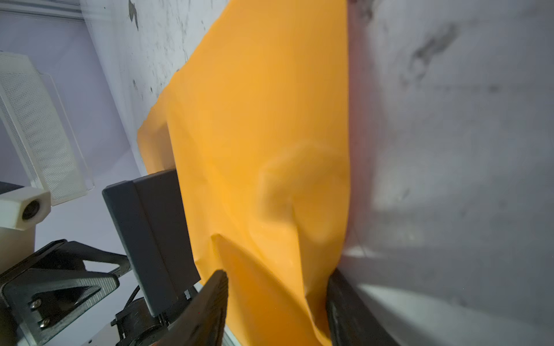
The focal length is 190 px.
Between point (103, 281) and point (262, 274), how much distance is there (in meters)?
0.191

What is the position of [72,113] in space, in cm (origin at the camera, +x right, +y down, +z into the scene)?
(-59.8, -14.9, 57.8)

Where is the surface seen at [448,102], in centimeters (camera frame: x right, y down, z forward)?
(4.3, -1.5, 4.7)

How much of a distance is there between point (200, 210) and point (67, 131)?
666 mm

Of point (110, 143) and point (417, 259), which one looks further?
point (110, 143)

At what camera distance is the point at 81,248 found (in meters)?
0.231

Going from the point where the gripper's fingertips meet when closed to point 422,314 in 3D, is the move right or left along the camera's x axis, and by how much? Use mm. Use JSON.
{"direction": "right", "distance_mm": 53}

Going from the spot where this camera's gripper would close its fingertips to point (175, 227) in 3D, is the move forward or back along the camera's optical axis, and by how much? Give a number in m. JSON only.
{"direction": "forward", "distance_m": 0.119}

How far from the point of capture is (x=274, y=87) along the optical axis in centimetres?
7.2

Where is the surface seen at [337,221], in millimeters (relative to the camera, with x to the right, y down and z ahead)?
(26, 21, 80)

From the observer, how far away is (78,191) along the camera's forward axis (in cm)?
51.7

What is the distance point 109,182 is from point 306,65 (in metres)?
0.792

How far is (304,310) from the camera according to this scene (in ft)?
0.335

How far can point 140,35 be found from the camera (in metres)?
0.211

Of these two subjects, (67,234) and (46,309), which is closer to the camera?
(46,309)

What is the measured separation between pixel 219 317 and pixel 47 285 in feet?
0.702

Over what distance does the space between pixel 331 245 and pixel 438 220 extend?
3.9 centimetres

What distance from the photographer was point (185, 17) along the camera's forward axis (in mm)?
127

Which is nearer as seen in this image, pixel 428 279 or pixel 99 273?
pixel 428 279

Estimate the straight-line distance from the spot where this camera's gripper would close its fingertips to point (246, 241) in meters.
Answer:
0.037

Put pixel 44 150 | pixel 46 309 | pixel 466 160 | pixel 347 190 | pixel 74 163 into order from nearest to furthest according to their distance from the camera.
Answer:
pixel 466 160, pixel 347 190, pixel 46 309, pixel 44 150, pixel 74 163

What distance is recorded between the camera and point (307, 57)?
0.063 meters

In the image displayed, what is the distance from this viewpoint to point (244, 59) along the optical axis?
0.081 metres

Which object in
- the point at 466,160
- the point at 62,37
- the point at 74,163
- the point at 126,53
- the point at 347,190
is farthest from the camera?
the point at 62,37

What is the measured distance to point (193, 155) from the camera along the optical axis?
0.525ft

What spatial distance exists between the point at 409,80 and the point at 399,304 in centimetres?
7.4

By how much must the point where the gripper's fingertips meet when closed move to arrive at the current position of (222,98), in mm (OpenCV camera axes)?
(-26, -84, 8)
